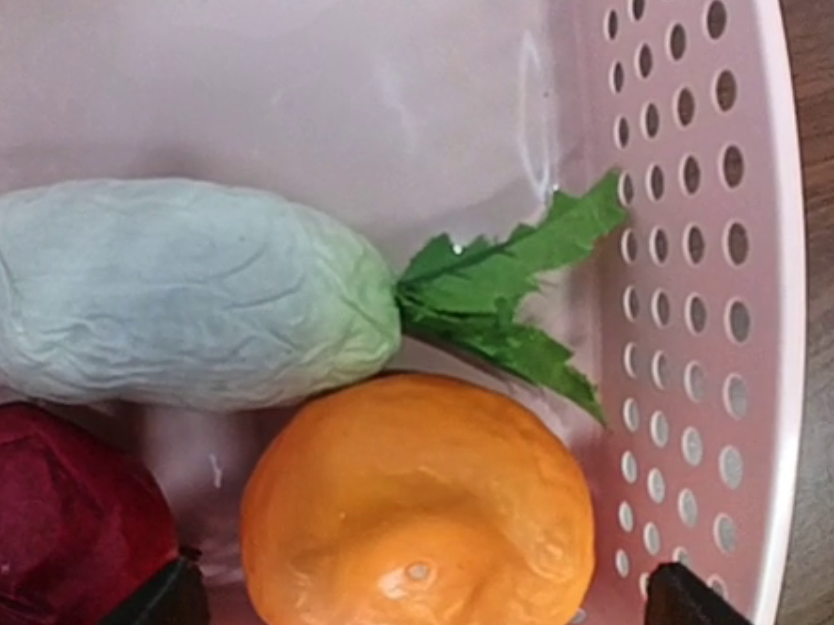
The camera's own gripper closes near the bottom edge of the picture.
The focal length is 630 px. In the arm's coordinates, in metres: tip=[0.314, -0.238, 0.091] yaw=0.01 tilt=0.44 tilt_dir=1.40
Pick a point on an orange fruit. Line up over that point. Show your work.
Orange fruit: pixel (417, 528)
Spot straight below the gripper: (415, 542)
Gap right in the image ≈ 0.001 m
Gap up in the image ≈ 0.003 m
Image right, in the arm's axes = (cos(yaw), sin(yaw)) = (cos(0.01), sin(0.01)) = (1.000, 0.010)
Image up, in the arm's axes = (-sin(yaw), cos(yaw)) = (-0.010, 1.000)
Move = gap right × image right + gap up × image up = 0.001 × (1.000, 0.010) + 0.003 × (-0.010, 1.000) = (0.001, 0.003) m
New position = tip + move = (0.314, -0.238) + (0.001, 0.003) = (0.315, -0.235) m
Distance to move = √(0.001² + 0.003²) = 0.003 m
Lined up to begin with (within 0.02 m)? 0.003 < 0.02, so yes
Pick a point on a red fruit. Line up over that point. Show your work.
Red fruit: pixel (23, 526)
Spot straight below the gripper: (415, 542)
Gap right in the image ≈ -0.079 m
Gap up in the image ≈ 0.002 m
Image right, in the arm's axes = (cos(yaw), sin(yaw)) = (cos(0.01), sin(0.01)) = (1.000, 0.010)
Image up, in the arm's axes = (-sin(yaw), cos(yaw)) = (-0.010, 1.000)
Move = gap right × image right + gap up × image up = -0.079 × (1.000, 0.010) + 0.002 × (-0.010, 1.000) = (-0.079, 0.001) m
New position = tip + move = (0.314, -0.238) + (-0.079, 0.001) = (0.235, -0.237) m
Distance to move = √((-0.079)² + 0.001²) = 0.079 m
Lined up to begin with (within 0.02 m)? 0.079 ≥ 0.02, so no
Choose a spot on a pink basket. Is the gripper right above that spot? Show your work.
Pink basket: pixel (300, 27)
Spot straight below the gripper: (415, 542)
Gap right in the image ≈ -0.029 m
Gap up in the image ≈ 0.123 m
Image right, in the arm's axes = (cos(yaw), sin(yaw)) = (cos(0.01), sin(0.01)) = (1.000, 0.010)
Image up, in the arm's axes = (-sin(yaw), cos(yaw)) = (-0.010, 1.000)
Move = gap right × image right + gap up × image up = -0.029 × (1.000, 0.010) + 0.123 × (-0.010, 1.000) = (-0.030, 0.123) m
New position = tip + move = (0.314, -0.238) + (-0.030, 0.123) = (0.284, -0.115) m
Distance to move = √((-0.030)² + 0.123²) = 0.127 m
Lined up (within 0.02 m)? 0.127 ≥ 0.02, so no
